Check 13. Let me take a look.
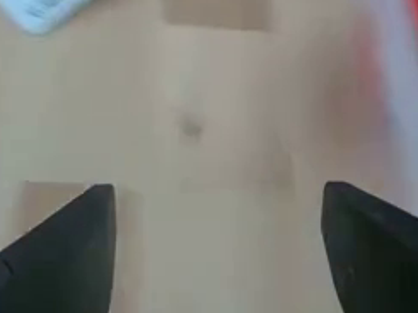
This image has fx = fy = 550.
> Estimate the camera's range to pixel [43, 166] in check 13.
184 millimetres
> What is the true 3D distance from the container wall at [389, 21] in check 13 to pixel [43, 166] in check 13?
117 millimetres
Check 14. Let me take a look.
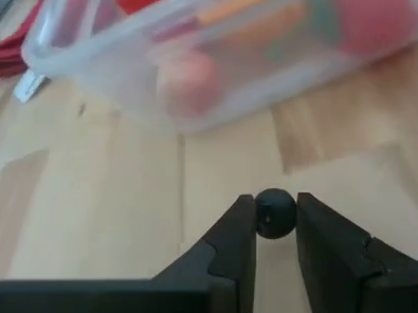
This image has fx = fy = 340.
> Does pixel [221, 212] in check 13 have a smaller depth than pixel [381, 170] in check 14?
no
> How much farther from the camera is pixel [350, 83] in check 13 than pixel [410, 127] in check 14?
99 millimetres
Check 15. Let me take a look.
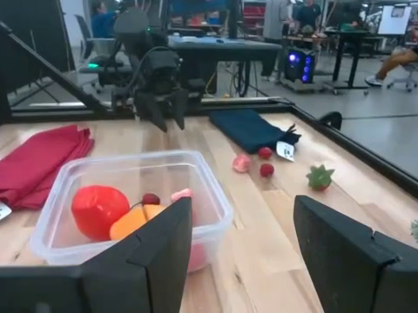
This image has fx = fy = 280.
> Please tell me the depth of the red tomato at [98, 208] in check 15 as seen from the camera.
297 millimetres
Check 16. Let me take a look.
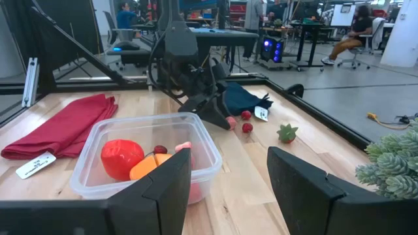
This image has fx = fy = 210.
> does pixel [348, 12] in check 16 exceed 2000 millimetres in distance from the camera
yes
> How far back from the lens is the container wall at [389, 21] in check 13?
147 millimetres
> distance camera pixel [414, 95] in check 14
126 millimetres
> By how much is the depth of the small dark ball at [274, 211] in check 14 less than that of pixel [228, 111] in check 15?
621 millimetres
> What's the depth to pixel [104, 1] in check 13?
225 millimetres
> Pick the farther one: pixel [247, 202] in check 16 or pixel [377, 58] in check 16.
pixel [377, 58] in check 16
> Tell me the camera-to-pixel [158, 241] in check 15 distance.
68 millimetres
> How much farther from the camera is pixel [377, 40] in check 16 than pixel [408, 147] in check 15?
1545 millimetres
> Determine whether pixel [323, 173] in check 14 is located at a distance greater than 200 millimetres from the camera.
no
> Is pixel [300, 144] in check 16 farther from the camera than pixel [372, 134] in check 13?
yes
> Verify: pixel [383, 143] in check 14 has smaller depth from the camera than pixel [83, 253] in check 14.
yes
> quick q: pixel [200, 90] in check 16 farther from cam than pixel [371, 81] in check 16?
no
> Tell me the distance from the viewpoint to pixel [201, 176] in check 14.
152 millimetres
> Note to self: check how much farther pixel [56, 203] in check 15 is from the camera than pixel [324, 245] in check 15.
194 millimetres
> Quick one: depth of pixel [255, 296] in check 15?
260 millimetres
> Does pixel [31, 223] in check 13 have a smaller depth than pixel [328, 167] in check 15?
yes
